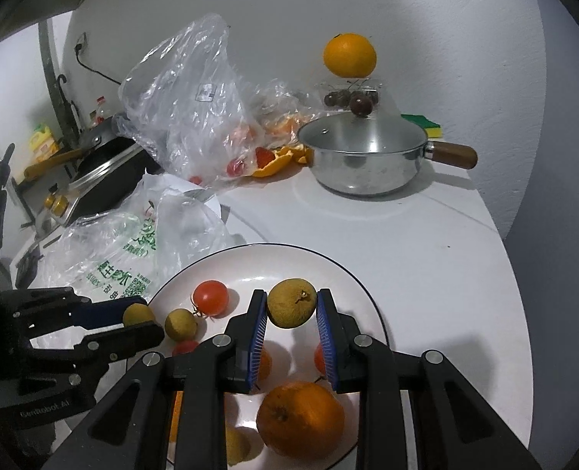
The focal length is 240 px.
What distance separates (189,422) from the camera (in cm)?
4.2

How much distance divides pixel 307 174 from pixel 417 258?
0.652 ft

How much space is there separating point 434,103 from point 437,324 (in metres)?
0.492

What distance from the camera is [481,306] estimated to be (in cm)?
13.9

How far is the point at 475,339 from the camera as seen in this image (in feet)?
0.402

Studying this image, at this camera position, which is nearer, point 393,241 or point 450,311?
point 450,311

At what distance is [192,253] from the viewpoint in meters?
0.215

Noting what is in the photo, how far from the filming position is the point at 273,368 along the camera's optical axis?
139 millimetres

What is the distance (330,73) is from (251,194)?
14.07 inches

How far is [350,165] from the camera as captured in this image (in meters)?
0.236

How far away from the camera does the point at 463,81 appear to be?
330mm

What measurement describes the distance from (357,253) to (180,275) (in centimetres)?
15.6

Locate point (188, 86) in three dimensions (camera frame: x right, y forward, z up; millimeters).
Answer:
(-153, 283, 225)

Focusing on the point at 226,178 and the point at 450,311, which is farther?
the point at 226,178

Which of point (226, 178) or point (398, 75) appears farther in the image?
point (398, 75)

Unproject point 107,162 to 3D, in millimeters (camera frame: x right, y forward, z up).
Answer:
(-372, 363, 148)

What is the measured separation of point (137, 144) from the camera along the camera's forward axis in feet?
1.329

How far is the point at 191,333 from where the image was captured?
0.154 metres

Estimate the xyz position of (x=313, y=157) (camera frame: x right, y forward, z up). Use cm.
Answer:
(2.9, 27.0, 9.2)

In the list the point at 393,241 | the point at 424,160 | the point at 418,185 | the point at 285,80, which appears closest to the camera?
the point at 393,241

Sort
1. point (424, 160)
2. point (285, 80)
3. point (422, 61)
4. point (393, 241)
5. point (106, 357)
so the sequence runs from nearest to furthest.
point (106, 357) → point (393, 241) → point (424, 160) → point (422, 61) → point (285, 80)

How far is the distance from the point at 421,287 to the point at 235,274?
0.510ft

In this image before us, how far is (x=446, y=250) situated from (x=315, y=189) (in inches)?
6.96
